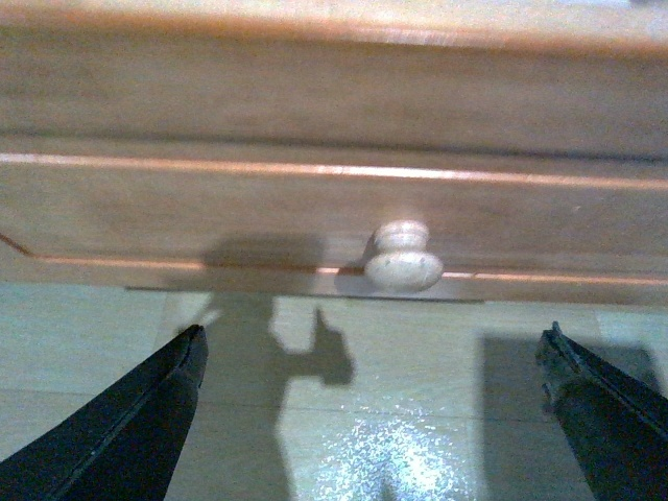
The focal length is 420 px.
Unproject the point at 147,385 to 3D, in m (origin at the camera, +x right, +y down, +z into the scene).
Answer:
(-0.034, 0.024, 0.076)

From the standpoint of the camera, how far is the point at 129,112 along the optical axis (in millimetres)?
83

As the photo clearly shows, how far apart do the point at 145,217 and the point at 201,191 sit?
0.025 meters

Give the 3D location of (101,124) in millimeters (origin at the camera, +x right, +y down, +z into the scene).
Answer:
(-49, -28, 87)

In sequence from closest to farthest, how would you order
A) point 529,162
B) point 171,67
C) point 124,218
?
point 171,67, point 529,162, point 124,218

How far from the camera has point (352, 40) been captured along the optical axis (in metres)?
0.067

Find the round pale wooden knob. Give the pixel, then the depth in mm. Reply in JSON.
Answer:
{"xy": [404, 258], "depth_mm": 118}

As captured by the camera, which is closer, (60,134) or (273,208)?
(60,134)

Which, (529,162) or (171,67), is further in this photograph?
(529,162)

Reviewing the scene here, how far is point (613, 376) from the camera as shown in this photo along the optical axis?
0.081 meters

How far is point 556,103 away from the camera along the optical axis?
3.03 inches

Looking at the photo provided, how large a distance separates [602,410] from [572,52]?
6.6 cm

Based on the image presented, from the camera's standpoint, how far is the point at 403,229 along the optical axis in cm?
11.8

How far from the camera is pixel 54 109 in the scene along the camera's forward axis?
0.272ft

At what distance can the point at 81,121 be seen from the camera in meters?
0.086

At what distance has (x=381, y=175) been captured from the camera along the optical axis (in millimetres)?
100

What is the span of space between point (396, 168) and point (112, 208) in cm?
7.9

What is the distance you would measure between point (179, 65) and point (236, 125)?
17 millimetres
